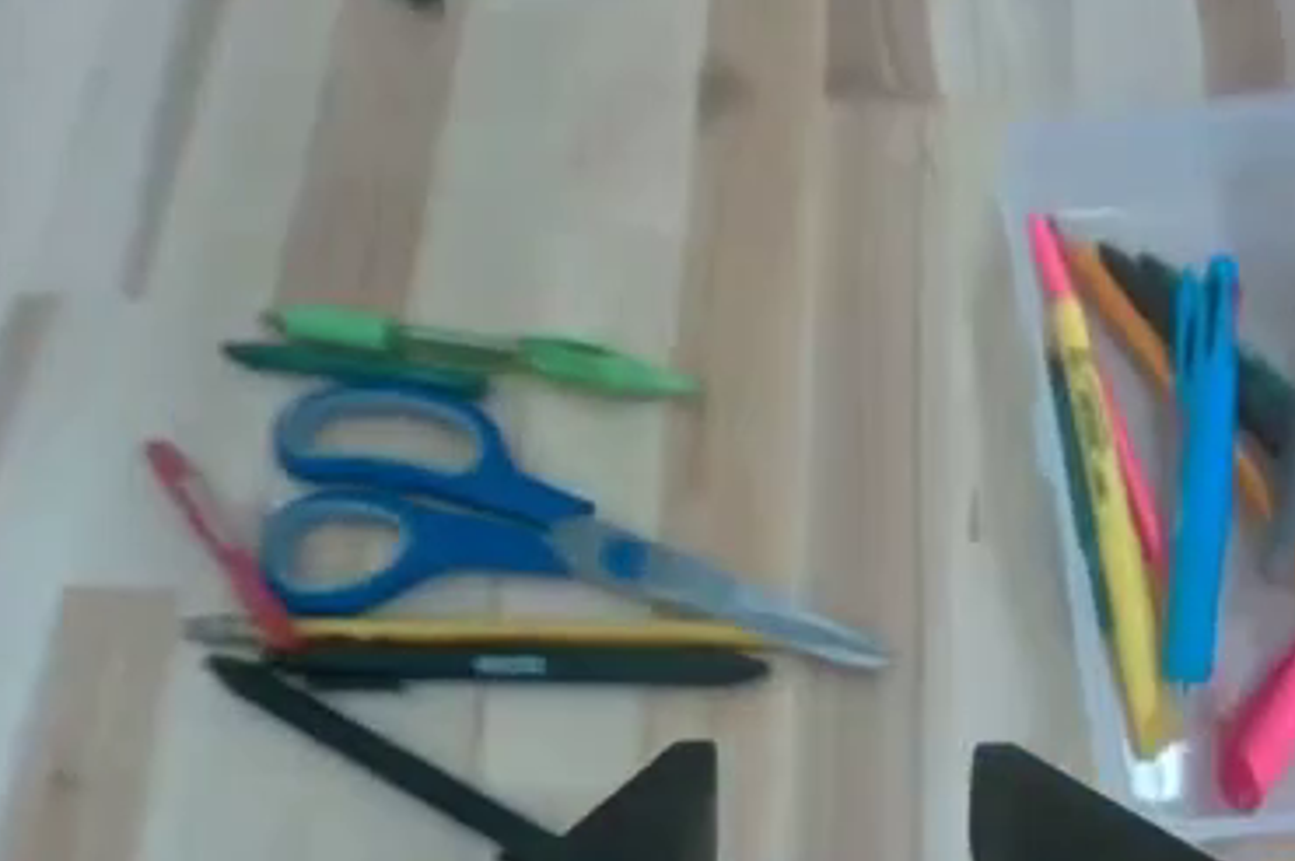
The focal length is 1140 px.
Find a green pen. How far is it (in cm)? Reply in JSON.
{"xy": [575, 362], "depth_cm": 35.3}
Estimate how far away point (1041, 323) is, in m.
0.351
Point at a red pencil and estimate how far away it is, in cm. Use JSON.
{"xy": [180, 477], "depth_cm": 34.6}
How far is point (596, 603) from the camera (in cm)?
32.9
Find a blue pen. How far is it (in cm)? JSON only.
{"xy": [1205, 337], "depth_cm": 33.2}
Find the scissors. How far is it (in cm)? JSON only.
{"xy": [491, 519], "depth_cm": 33.8}
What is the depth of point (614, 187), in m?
0.381
